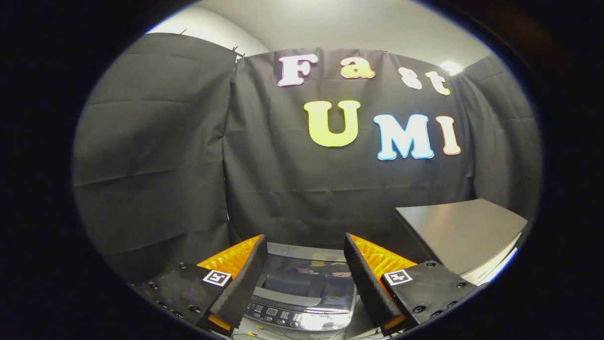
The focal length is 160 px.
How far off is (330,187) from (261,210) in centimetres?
40.4

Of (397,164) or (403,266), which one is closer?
(403,266)

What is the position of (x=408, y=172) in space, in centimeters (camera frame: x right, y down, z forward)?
(60.2, 1.1, 77.0)

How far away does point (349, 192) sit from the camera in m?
0.842

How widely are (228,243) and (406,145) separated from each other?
1184 millimetres

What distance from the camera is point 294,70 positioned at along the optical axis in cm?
87.4

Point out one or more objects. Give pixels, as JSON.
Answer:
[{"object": "control panel", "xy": [277, 314]}, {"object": "grey box-like cabinet", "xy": [462, 232]}, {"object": "washing machine", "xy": [304, 291]}]

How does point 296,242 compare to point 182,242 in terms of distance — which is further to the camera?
point 296,242

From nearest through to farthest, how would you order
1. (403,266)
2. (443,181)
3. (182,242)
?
1. (403,266)
2. (182,242)
3. (443,181)

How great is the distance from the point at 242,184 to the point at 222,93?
668 mm

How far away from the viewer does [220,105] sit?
80.8 centimetres

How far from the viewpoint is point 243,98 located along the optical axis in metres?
0.853

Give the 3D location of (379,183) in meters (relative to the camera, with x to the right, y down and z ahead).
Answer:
(0.424, 0.082, 0.814)

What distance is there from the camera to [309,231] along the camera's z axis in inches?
34.02

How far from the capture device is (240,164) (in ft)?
2.696

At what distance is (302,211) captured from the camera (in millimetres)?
861

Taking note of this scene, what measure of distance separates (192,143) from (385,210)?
1109 millimetres

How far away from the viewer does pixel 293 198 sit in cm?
85.9
